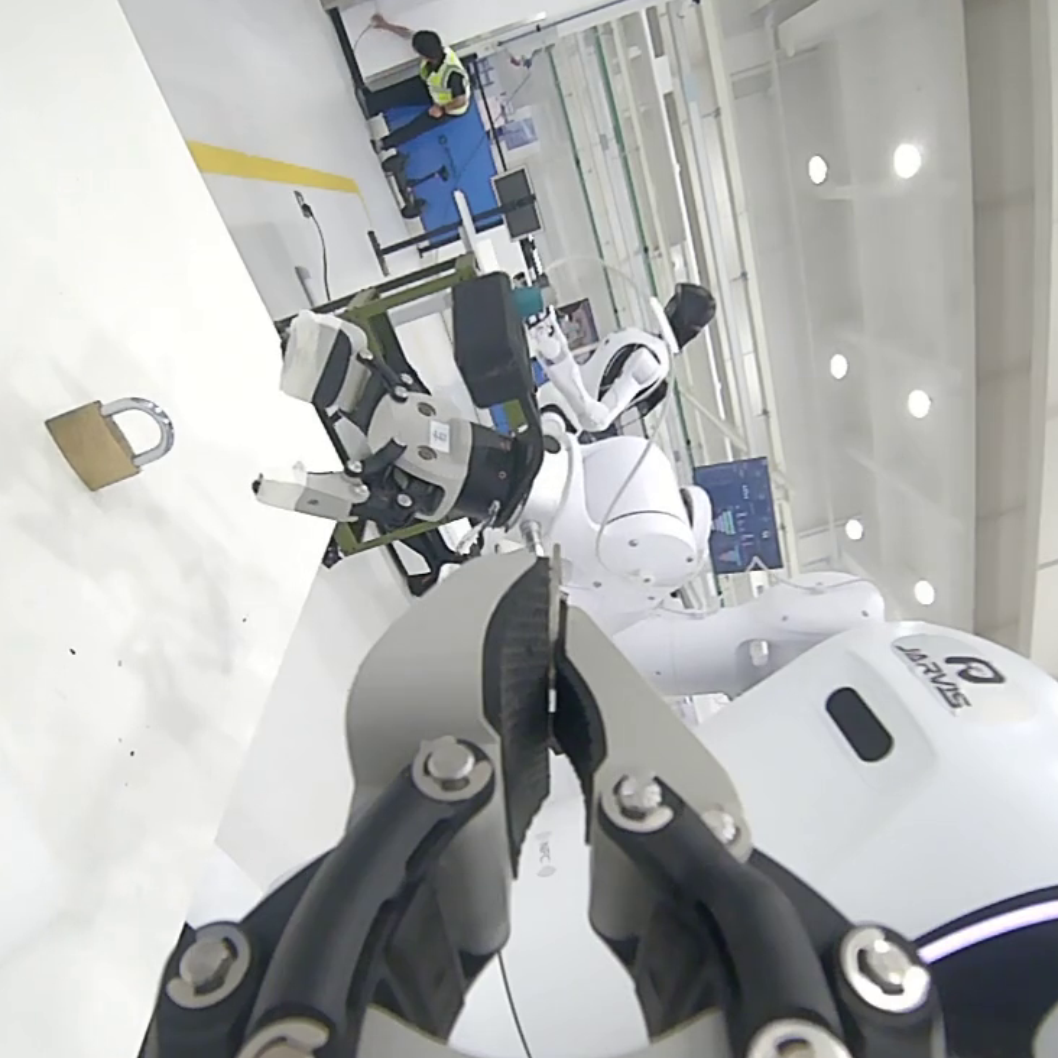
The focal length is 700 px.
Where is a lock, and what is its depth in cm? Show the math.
Position in the image: (107, 445)
Opposite edges: (99, 402), (129, 477)
Apparent size = sqrt((129 - 99)^2 + (477 - 402)^2) = 81 px
True size: about 4.3 cm
Depth = focal length * true size / apparent size = 700 * 4.3 / 81 = 37.2 cm
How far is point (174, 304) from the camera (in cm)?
55.6
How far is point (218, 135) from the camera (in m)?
2.406
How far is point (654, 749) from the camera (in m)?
0.100
